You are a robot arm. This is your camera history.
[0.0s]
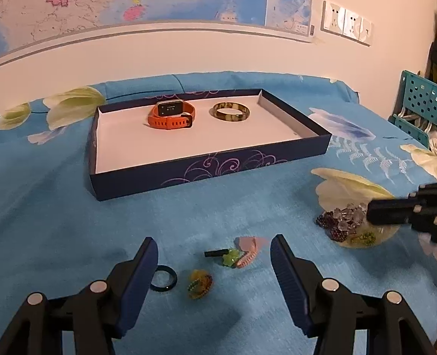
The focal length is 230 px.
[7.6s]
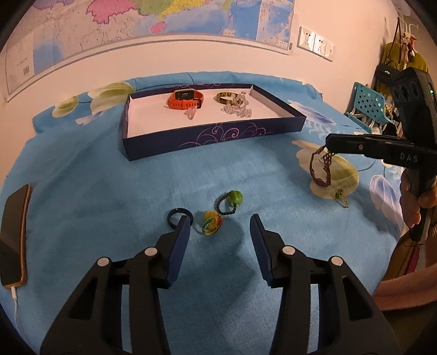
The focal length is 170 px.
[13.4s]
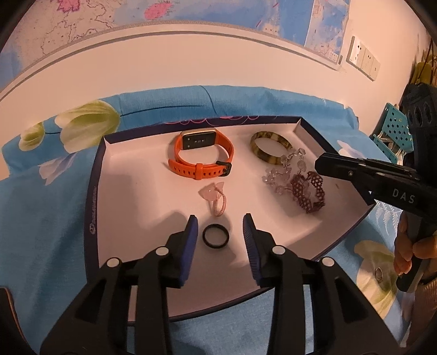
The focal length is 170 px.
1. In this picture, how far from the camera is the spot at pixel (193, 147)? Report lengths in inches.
7.7
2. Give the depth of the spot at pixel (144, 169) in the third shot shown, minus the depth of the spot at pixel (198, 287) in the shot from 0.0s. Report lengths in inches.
1.1
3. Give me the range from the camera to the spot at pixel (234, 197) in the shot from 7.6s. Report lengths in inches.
6.0
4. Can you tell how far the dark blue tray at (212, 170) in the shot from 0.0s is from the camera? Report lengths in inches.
9.4
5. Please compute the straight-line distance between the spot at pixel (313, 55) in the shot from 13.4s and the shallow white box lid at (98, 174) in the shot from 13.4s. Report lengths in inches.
17.1
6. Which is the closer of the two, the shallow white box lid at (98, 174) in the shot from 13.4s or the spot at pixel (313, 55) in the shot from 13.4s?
shallow white box lid at (98, 174) in the shot from 13.4s
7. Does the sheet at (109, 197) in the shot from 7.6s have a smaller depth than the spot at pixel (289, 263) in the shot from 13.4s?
No.
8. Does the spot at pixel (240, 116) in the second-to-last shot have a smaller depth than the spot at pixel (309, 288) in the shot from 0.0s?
No.
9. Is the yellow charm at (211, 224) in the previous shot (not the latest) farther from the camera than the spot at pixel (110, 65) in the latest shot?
No.
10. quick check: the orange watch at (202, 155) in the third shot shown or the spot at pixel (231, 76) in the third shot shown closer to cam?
orange watch at (202, 155) in the third shot shown
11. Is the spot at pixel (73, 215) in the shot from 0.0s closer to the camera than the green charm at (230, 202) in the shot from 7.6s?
No.
